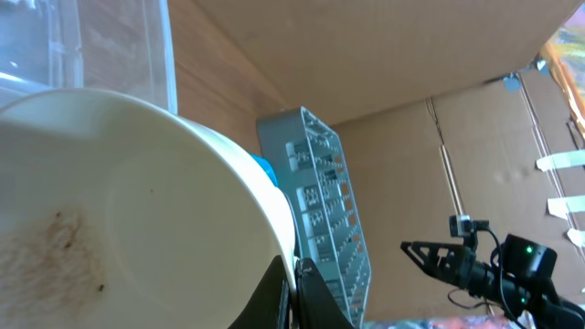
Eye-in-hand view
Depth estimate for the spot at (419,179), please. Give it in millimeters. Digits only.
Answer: 1116
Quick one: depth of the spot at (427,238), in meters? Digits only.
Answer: 1.080
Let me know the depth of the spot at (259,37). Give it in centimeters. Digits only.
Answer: 63.6
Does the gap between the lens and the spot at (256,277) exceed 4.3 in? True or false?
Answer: true
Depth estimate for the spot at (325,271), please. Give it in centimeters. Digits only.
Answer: 58.5
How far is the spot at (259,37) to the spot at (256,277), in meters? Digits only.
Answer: 0.598
